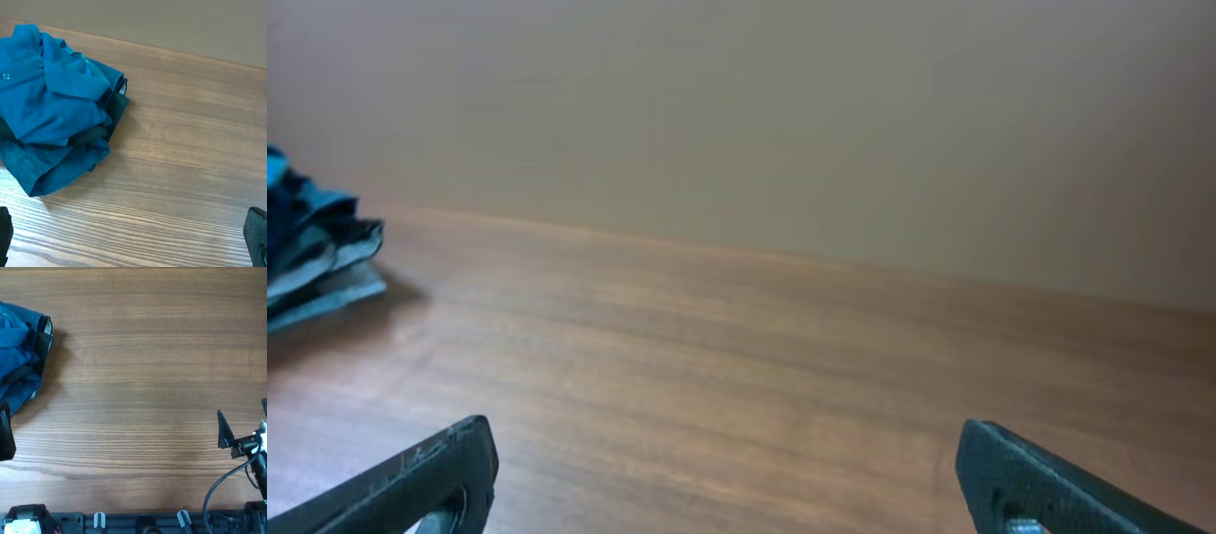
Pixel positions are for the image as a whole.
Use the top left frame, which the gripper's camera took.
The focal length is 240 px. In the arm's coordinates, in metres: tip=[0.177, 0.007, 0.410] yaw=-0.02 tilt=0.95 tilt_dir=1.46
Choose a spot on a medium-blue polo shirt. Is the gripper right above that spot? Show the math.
Medium-blue polo shirt: pixel (33, 88)
Spot straight below the gripper: (99, 252)
Error right in the image ≈ -0.129 m
Error up in the image ≈ 0.231 m
Image right, in the arm's axes = (cos(yaw), sin(yaw)) = (cos(-0.02), sin(-0.02)) = (1.000, -0.020)
Image up, in the arm's axes = (-sin(yaw), cos(yaw)) = (0.020, 1.000)
Move = error right × image right + error up × image up = -0.129 × (1.000, -0.020) + 0.231 × (0.020, 1.000) = (-0.124, 0.234) m
New position = tip + move = (0.177, 0.007) + (-0.124, 0.234) = (0.053, 0.241) m
Distance to move = √((-0.124)² + 0.234²) = 0.265 m
Lined up (within 0.02 m)? 0.265 ≥ 0.02, so no
